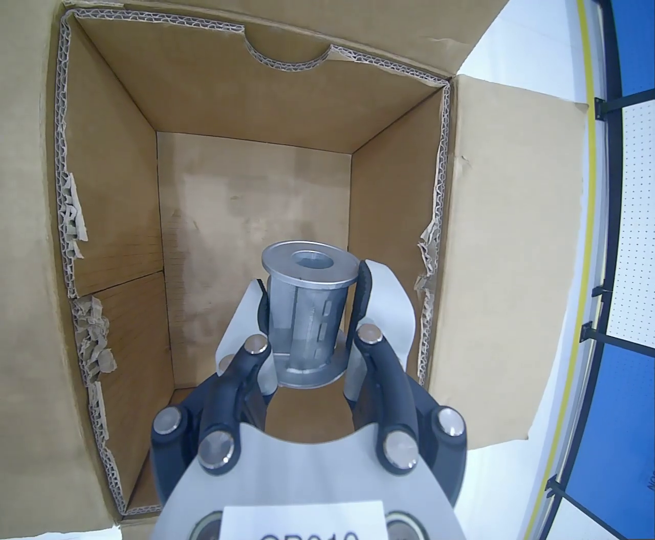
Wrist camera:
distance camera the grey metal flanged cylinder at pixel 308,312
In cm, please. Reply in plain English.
The grey metal flanged cylinder at pixel 308,312 sits 10.4 cm from the camera.
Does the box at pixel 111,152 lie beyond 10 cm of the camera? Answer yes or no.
yes
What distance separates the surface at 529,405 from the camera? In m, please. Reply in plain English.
The camera sees the surface at 529,405 at a depth of 0.218 m.
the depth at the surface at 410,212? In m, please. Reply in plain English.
The surface at 410,212 lies at roughly 0.214 m from the camera.
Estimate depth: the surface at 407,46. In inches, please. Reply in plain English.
Seen from the camera, the surface at 407,46 lies at a depth of 5.8 in.
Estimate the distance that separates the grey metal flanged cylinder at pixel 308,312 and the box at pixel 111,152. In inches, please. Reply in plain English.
The Euclidean distance from the grey metal flanged cylinder at pixel 308,312 to the box at pixel 111,152 measures 6.9 in.
